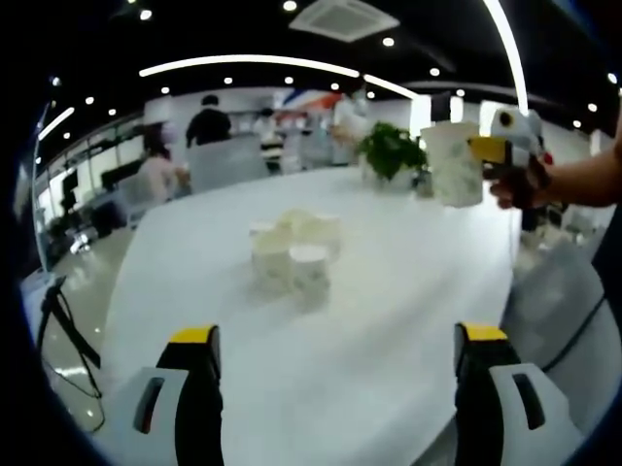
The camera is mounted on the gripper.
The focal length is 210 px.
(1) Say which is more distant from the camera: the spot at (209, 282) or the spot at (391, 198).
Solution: The spot at (391, 198)
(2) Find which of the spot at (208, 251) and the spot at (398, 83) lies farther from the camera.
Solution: The spot at (398, 83)
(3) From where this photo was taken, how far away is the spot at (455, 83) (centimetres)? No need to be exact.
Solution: 297 cm
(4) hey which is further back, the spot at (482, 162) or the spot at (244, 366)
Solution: The spot at (244, 366)
